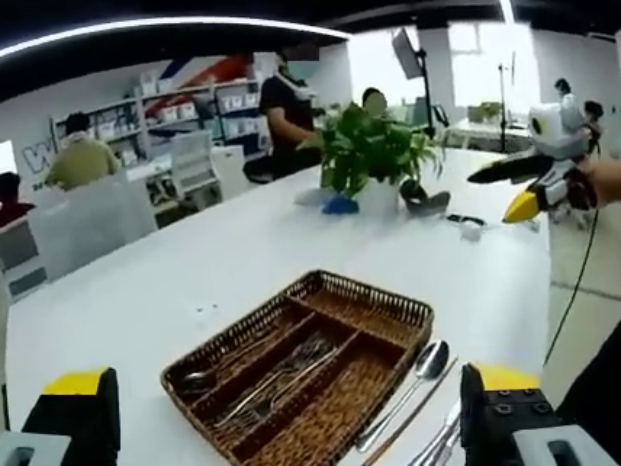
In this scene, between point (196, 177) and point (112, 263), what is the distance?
200.7cm

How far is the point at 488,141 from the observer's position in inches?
113.58

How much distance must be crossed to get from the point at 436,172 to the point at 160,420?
1362 millimetres

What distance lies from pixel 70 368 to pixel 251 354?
369 millimetres

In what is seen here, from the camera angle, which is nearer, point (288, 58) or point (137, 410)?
point (137, 410)

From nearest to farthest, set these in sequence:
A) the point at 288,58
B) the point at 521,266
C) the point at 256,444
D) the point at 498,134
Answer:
1. the point at 256,444
2. the point at 521,266
3. the point at 288,58
4. the point at 498,134

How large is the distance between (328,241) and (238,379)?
0.483 metres

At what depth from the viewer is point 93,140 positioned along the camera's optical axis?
5.795ft

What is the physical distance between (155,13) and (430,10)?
433.6 centimetres

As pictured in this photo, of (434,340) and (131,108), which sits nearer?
(434,340)

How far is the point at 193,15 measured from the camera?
10.747 ft

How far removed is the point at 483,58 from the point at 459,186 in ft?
14.660

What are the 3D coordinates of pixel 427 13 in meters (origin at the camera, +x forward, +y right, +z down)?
(4.144, 2.167, -3.849)

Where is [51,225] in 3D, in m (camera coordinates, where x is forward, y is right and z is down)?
(0.788, -0.893, -0.033)

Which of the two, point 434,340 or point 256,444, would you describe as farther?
point 434,340

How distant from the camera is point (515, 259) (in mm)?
608

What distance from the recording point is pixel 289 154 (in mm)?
1663

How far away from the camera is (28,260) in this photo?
122.7cm

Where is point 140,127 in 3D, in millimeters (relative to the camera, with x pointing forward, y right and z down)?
(4315, -2777, -1792)

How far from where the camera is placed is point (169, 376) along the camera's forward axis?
0.367 m

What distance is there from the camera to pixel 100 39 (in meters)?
3.206

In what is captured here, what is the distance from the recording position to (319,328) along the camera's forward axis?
478 millimetres

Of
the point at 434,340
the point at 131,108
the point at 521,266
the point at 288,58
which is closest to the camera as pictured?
the point at 434,340
